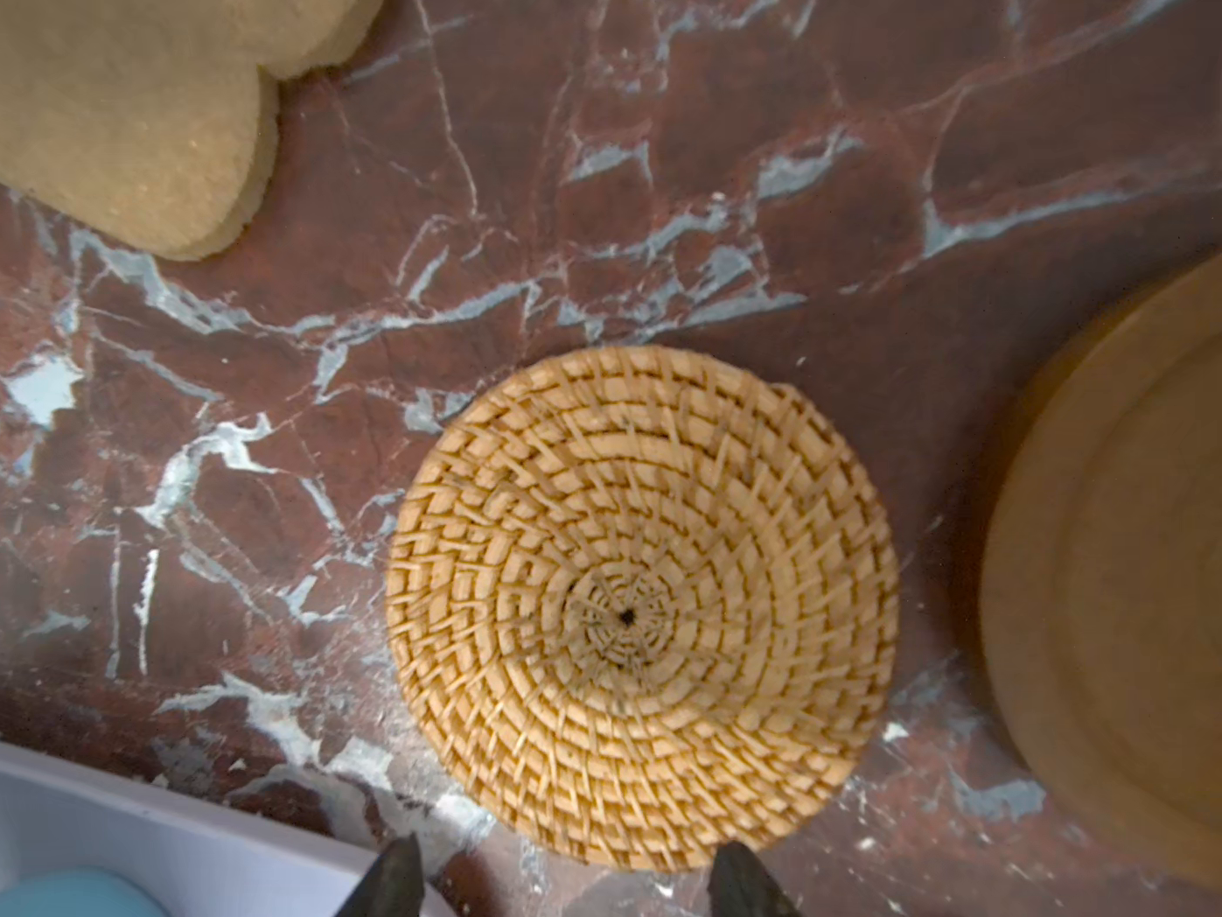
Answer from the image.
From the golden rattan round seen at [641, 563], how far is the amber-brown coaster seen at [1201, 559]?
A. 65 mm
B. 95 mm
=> B.
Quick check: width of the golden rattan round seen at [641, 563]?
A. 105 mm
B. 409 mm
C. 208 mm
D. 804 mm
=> A.
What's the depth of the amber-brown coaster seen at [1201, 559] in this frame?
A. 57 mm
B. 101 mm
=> B.
